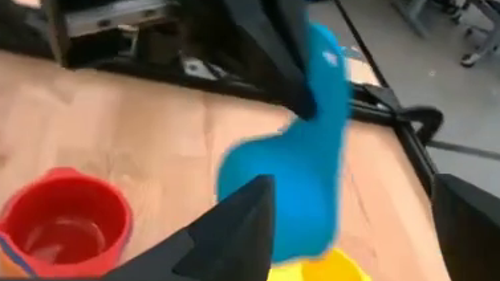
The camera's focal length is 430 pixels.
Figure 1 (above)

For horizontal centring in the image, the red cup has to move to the right.
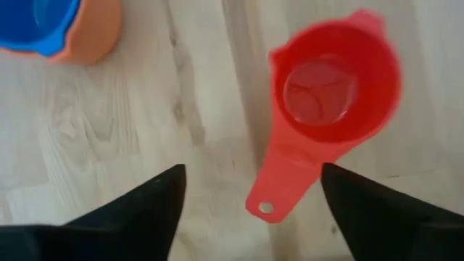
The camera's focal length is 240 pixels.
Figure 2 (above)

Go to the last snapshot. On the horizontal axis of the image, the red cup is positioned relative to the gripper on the right.
